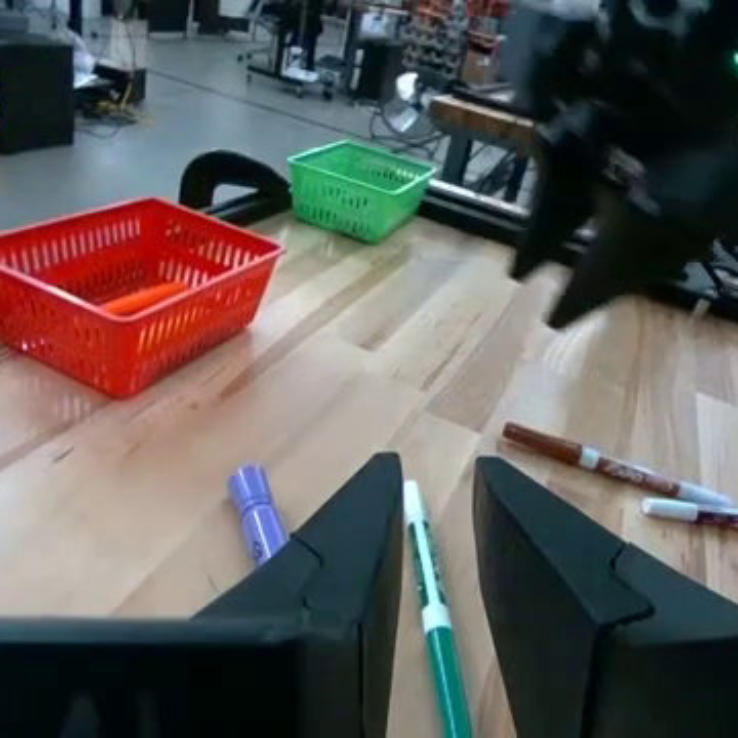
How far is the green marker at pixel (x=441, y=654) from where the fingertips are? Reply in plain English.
Estimated at 16.0 cm.
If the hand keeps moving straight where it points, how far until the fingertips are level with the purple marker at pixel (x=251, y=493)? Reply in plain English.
16.0 cm ahead.
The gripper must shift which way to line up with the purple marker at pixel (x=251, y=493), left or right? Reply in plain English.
Should be left.
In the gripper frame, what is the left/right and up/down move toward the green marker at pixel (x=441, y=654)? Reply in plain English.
The sideways and vertical offset from the gripper's axis to the green marker at pixel (x=441, y=654) is 0.9 cm to the right and 12.6 cm down.
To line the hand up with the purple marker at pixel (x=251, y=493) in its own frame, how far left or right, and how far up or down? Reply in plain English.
Move the gripper 7.2 cm to the left and 9.3 cm down.
